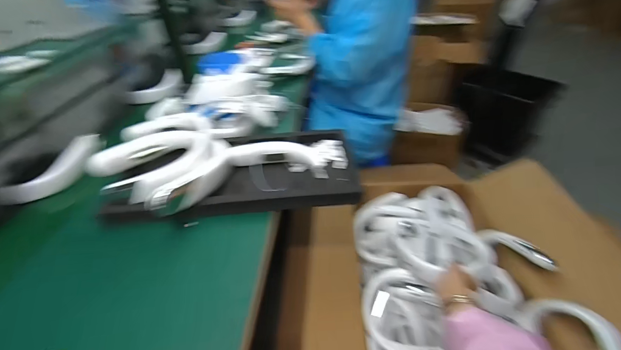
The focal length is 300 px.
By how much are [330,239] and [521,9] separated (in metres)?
1.333

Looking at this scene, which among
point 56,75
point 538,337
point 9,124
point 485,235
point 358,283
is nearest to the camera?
point 538,337

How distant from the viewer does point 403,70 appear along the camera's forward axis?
1.005 m

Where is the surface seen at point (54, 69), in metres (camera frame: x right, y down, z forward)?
(-1.264, -0.521, 1.432)

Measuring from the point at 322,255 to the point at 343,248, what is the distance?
0.259 feet

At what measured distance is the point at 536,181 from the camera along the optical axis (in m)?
0.952

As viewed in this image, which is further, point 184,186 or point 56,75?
point 56,75

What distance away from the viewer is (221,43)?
4.756 ft

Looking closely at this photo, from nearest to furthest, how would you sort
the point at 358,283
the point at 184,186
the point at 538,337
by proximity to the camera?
the point at 184,186 < the point at 538,337 < the point at 358,283

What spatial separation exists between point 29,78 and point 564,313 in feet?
6.619

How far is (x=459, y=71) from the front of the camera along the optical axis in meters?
1.709

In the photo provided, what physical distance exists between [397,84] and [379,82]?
0.104 metres

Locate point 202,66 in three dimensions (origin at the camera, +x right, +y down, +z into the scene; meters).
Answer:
(-0.381, -0.382, 1.032)

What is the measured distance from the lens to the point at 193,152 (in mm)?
560

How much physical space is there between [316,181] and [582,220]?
0.722m

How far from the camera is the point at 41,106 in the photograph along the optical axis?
1.432 m

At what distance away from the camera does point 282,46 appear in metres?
1.400

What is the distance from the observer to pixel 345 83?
103.1 cm

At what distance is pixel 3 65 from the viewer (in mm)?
1335

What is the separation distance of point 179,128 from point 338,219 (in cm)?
60.5

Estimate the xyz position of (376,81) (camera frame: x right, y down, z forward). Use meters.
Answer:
(0.216, -0.308, 0.972)

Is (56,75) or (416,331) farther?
(56,75)

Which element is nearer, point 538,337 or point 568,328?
point 568,328
